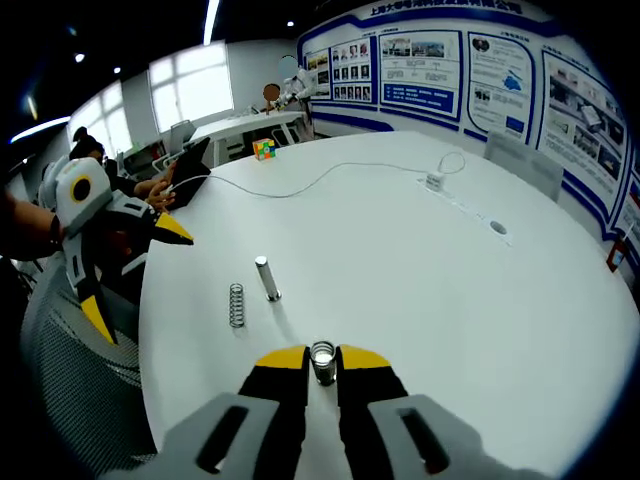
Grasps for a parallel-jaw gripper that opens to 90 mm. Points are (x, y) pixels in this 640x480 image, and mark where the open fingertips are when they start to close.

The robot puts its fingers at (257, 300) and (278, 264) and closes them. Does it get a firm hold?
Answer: Yes

